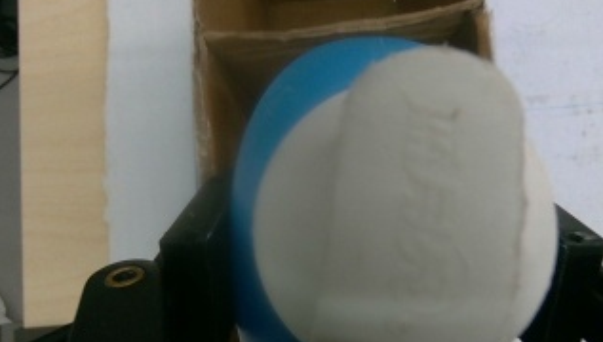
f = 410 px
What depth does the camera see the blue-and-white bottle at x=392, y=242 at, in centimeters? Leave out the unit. 6
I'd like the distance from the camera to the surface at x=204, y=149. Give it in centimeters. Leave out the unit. 13
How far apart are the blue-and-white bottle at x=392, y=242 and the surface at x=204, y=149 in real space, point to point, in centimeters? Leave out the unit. 8
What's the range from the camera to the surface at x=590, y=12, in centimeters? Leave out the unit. 29
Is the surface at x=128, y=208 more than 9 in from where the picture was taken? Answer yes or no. Yes
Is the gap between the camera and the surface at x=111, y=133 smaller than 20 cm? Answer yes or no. No
